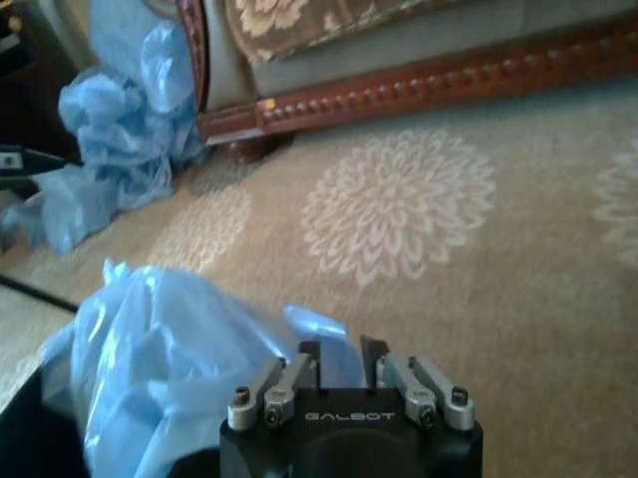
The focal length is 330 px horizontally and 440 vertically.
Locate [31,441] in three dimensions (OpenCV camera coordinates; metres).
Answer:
(-0.263, 0.133, 0.292)

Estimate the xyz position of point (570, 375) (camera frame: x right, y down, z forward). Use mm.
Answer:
(319, 126, 415)

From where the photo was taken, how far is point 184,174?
126.6 centimetres

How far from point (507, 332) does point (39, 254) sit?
156.4 cm

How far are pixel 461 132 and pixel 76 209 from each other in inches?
49.84

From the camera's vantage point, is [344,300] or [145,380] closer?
[145,380]

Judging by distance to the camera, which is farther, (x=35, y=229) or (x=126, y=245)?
(x=35, y=229)

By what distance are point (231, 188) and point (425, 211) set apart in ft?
2.081

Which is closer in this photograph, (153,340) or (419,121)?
(153,340)

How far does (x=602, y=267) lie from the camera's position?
0.489 m

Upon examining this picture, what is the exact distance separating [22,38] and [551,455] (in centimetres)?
242.9

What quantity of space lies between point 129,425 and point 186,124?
1.140 metres

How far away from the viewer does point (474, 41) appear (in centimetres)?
69.6

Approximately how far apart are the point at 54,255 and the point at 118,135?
16.30 inches

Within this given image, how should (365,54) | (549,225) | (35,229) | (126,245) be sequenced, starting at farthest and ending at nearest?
1. (35,229)
2. (126,245)
3. (365,54)
4. (549,225)

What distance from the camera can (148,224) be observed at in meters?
1.096

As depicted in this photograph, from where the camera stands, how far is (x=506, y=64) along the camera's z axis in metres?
0.685

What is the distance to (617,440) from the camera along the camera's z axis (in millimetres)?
363

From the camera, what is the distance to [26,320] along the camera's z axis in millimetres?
958

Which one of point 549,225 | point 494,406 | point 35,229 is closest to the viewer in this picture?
point 494,406

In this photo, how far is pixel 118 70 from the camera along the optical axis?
1319mm

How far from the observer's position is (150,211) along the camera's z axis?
115.7cm

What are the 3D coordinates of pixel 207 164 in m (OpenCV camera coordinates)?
(-0.441, -0.233, 1.248)
